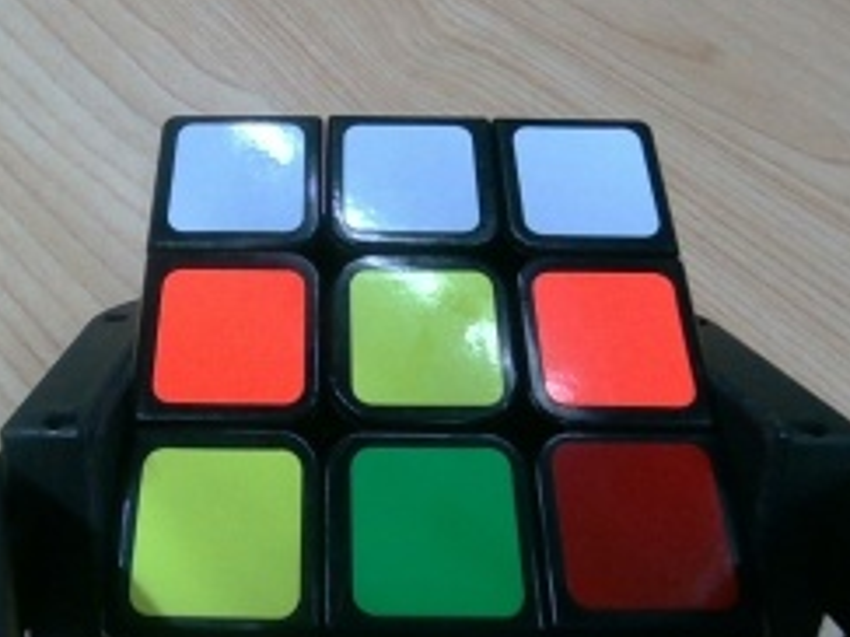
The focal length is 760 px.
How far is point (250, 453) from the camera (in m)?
0.071
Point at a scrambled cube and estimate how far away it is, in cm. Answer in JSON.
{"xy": [421, 372], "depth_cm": 7.3}
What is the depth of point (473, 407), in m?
0.072
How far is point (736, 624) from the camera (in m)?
0.065
